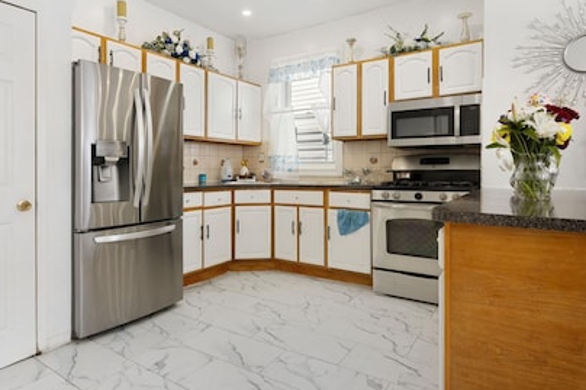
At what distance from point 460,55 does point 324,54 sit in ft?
5.09

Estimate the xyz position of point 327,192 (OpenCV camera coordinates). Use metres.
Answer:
(0.31, -0.04, 3.62)

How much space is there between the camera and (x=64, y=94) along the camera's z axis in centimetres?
211

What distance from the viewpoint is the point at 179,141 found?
2773mm

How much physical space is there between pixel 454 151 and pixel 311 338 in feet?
7.20

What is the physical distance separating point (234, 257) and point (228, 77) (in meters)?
1.98

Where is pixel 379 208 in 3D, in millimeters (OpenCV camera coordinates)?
(735, 98, 3315)

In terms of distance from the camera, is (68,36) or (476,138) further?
(476,138)

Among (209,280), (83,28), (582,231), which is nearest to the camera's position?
(582,231)

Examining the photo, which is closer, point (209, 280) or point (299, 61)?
point (209, 280)

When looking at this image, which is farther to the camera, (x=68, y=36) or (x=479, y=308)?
(x=68, y=36)

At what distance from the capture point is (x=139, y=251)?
2498mm

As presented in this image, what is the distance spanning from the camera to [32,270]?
2031 millimetres

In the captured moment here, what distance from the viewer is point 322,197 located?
11.9 ft

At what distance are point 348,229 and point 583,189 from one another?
1.72 meters

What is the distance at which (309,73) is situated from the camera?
14.0 feet

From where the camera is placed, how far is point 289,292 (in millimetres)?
3316

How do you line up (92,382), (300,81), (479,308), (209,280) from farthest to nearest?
(300,81), (209,280), (92,382), (479,308)

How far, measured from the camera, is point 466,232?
4.21ft

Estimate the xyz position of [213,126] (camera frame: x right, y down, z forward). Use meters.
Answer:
(-0.87, -0.75, 3.91)

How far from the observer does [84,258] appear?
7.25ft

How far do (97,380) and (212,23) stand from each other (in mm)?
3707

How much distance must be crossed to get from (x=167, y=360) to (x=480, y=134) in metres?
2.78
